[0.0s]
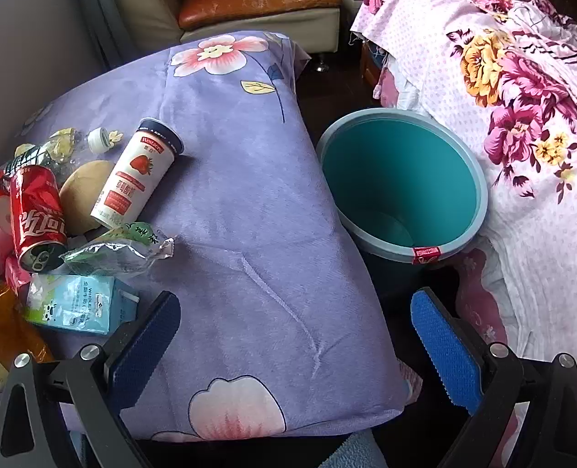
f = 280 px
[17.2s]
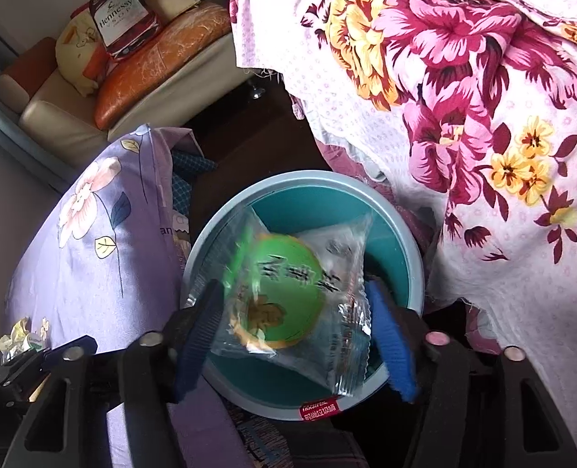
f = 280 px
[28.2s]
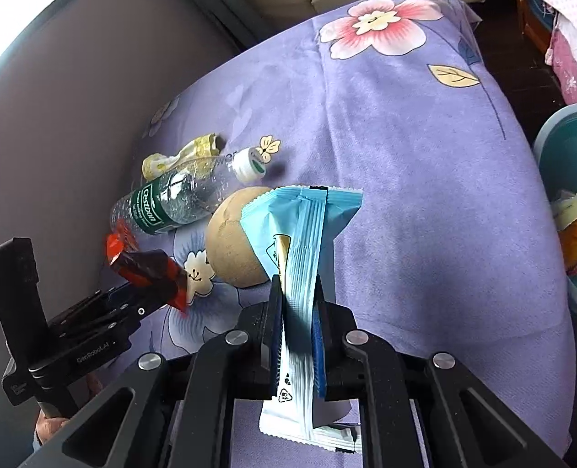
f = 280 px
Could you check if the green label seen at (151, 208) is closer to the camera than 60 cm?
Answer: yes
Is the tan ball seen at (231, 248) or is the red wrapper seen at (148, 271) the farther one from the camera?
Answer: the tan ball
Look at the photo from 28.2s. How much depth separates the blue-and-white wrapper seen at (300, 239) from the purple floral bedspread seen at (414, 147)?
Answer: about 9 cm
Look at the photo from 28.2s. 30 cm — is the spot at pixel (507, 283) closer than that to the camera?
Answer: yes
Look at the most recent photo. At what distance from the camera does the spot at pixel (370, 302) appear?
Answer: about 19 cm
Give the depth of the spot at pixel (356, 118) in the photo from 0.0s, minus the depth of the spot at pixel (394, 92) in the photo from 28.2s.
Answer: 14 cm
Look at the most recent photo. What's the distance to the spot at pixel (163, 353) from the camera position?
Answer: about 29 cm
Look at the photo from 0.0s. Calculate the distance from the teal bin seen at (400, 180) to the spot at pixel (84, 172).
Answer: about 48 cm
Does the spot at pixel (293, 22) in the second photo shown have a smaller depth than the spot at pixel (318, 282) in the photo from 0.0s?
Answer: no
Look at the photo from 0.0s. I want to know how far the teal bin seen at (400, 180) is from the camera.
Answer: about 47 cm
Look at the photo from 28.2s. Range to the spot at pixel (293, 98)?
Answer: about 30 cm
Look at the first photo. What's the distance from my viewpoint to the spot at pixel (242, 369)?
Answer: about 19 cm
